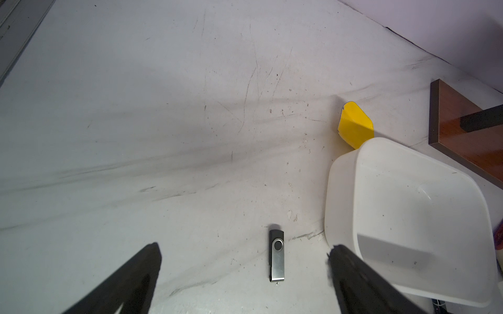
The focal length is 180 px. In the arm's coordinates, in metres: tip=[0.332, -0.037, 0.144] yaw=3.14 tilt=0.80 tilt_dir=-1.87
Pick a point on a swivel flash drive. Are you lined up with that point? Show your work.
Swivel flash drive: pixel (276, 242)
Going straight down, the gripper lands at: (217, 229)
Offset right in the image ≈ 0.074 m
Offset up in the image ≈ -0.015 m
Image right, in the arm's axes = (cos(yaw), sin(yaw)) = (cos(3.14), sin(3.14)) = (-1.000, 0.002)
Image up, in the arm's axes = (-sin(yaw), cos(yaw)) = (-0.002, -1.000)
Move = offset right × image right + offset up × image up = 0.074 × (-1.000, 0.002) + (-0.015) × (-0.002, -1.000) = (-0.074, 0.015) m
Target = tip + move = (0.332, -0.037) + (-0.074, 0.015) = (0.258, -0.022) m
Length of the move = √((-0.074)² + 0.015²) = 0.076 m
Lined up (within 0.02 m)? 0.076 ≥ 0.02, so no
